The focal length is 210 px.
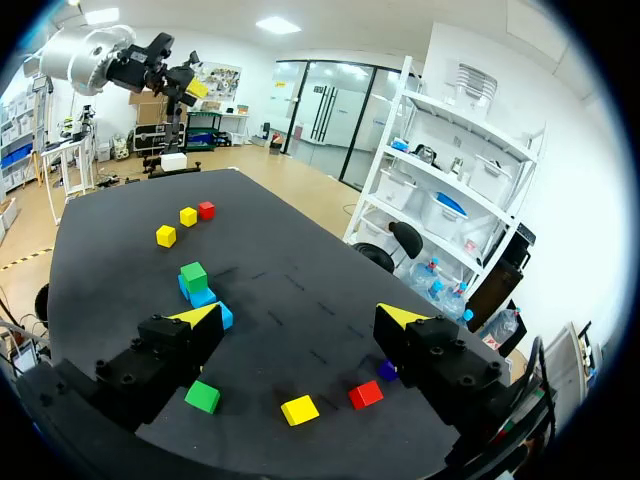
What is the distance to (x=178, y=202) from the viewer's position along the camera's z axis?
494mm

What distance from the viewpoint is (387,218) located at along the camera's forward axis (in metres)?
1.64

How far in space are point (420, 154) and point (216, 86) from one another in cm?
384.5

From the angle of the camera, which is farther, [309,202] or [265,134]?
[265,134]

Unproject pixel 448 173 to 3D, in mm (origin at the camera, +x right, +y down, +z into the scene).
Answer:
(1051, -440, 1260)

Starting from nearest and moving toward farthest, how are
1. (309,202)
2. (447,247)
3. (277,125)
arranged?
(447,247) → (309,202) → (277,125)

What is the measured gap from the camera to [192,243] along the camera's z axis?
38.9 cm

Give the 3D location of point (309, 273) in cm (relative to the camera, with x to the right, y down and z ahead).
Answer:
(0.7, 8.0, 41.6)

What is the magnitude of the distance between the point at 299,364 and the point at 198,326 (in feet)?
0.73

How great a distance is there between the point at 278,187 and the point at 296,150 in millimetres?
1667

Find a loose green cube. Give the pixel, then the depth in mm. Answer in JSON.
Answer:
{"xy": [202, 396], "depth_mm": 152}

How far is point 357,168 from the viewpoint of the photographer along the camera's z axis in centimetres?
333.2

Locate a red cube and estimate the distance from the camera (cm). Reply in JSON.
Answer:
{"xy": [365, 394], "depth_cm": 20.0}

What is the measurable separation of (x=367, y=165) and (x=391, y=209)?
6.647 ft

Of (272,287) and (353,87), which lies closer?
(272,287)

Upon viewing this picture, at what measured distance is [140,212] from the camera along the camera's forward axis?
409 mm

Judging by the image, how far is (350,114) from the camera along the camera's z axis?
304.5 cm

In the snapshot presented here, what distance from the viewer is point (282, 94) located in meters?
3.72

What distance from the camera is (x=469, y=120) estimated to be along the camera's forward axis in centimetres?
93.6

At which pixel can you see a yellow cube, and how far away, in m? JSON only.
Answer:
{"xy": [300, 409], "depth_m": 0.171}
